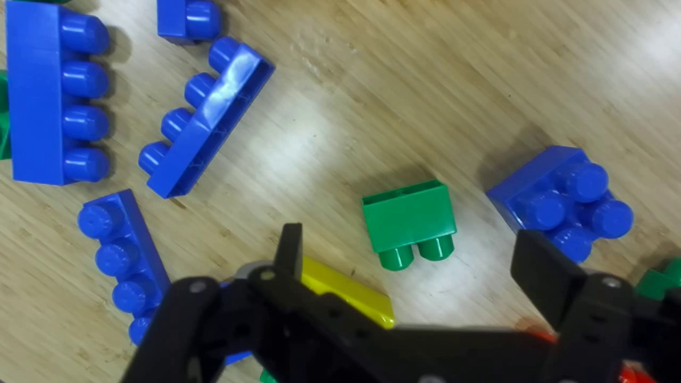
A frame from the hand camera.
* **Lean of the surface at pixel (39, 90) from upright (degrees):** 89 deg
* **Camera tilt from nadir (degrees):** 12 deg
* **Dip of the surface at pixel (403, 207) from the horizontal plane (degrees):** 11 deg
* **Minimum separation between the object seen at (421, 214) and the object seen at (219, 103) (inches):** 4.5 inches
